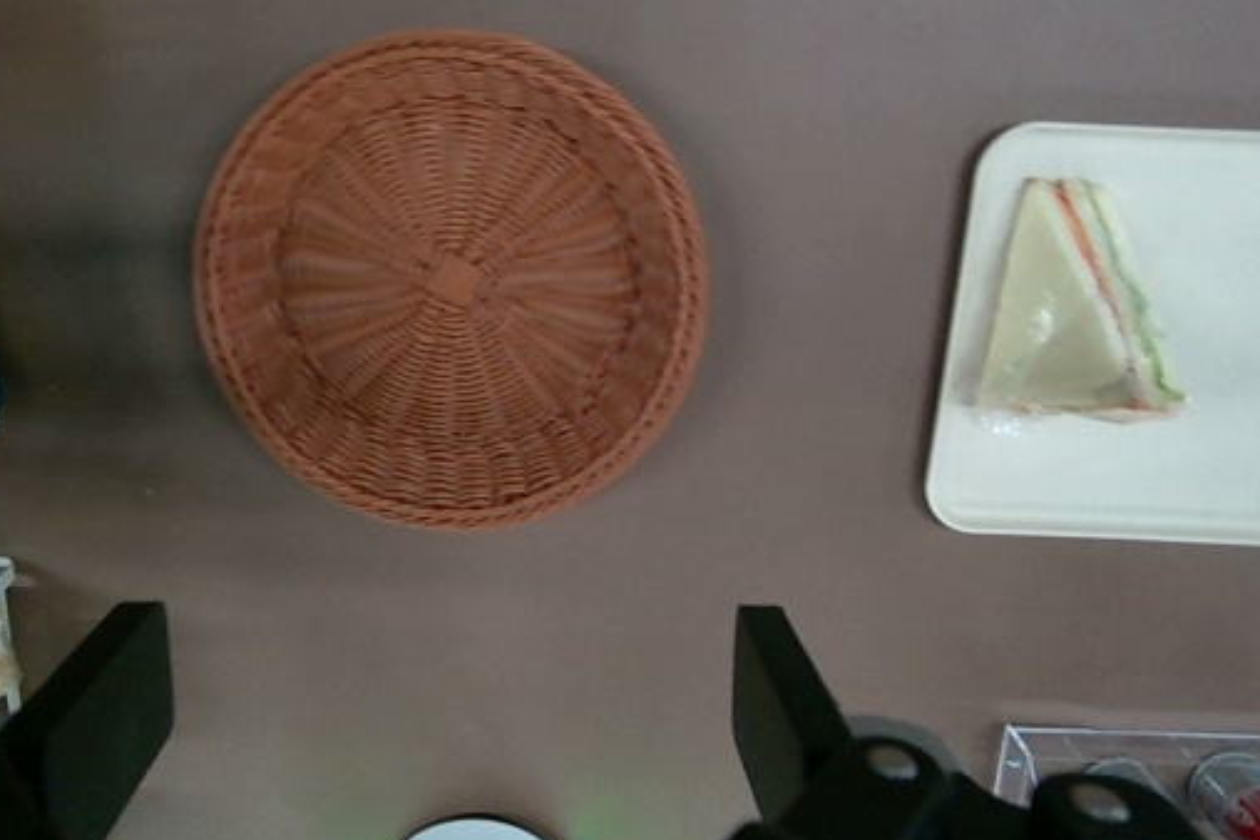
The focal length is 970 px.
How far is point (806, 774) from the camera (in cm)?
11.1
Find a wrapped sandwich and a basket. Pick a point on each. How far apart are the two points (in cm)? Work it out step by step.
Wrapped sandwich: pixel (1079, 309), depth ~ 57.5 cm
Basket: pixel (448, 282), depth ~ 59.1 cm
Offset across the image ~ 38.0 cm
Depth offset = 59.1 - 57.5 = 1.6 cm
Total distance = sqrt(offset across the image**2 + depth offset**2) = sqrt(38.0**2 + 1.6**2) = 38.0 cm
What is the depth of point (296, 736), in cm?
70.1
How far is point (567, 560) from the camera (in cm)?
65.6
